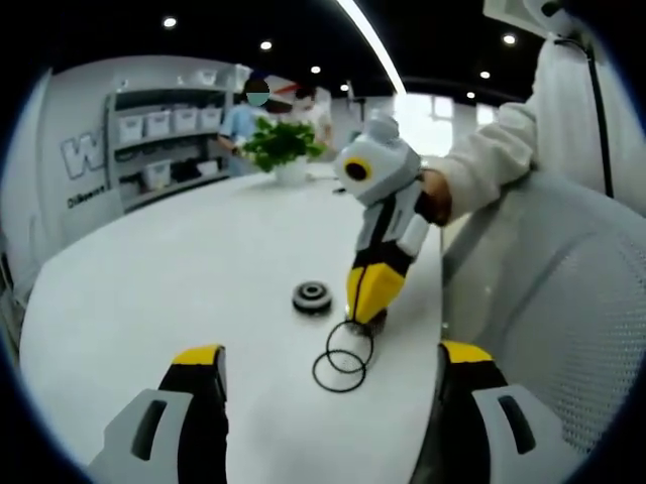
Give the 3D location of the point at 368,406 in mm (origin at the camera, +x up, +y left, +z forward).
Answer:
(-117, -30, 124)

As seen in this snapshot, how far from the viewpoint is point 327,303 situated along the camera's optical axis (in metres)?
0.214

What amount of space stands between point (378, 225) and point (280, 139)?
73.0cm

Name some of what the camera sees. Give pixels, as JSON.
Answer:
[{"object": "bare silver wheel", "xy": [374, 323]}]

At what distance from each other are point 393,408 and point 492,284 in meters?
0.198

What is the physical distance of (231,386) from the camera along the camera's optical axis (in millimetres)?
134

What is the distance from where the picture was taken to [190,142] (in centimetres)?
203.8

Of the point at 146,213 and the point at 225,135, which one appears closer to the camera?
the point at 146,213

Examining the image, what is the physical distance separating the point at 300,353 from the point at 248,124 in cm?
179.1

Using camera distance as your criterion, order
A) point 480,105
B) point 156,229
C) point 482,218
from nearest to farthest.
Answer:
1. point 482,218
2. point 156,229
3. point 480,105

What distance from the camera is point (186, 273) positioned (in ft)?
0.908

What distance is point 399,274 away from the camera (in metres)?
0.159

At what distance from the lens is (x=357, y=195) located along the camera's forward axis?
21.6 centimetres

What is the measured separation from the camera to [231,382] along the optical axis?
13.7 centimetres

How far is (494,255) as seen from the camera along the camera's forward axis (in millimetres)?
227

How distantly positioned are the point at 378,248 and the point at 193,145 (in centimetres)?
288.2

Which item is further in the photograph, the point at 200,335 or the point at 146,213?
the point at 146,213

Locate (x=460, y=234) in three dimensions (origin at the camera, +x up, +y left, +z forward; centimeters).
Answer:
(2.2, -22.4, 31.2)
